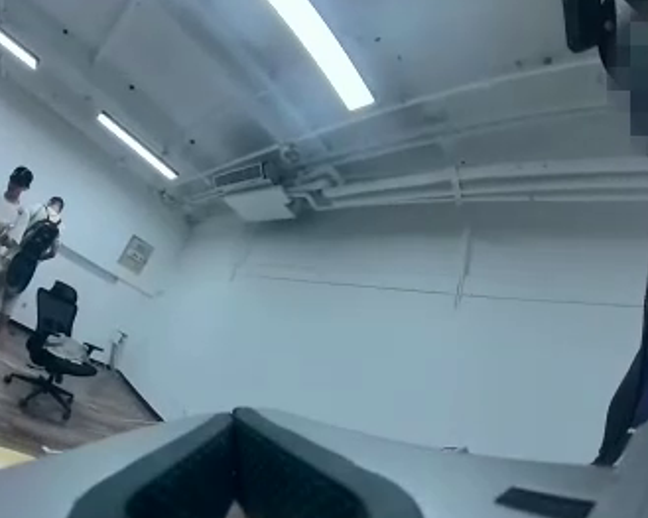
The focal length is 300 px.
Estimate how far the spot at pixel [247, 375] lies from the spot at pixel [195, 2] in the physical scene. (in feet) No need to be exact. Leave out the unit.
12
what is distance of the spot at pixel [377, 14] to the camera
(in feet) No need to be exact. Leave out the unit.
7
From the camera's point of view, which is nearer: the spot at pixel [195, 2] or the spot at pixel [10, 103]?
spot at pixel [195, 2]
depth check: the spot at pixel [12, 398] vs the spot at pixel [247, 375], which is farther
spot at pixel [247, 375]
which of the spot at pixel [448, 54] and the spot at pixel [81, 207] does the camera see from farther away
spot at pixel [81, 207]
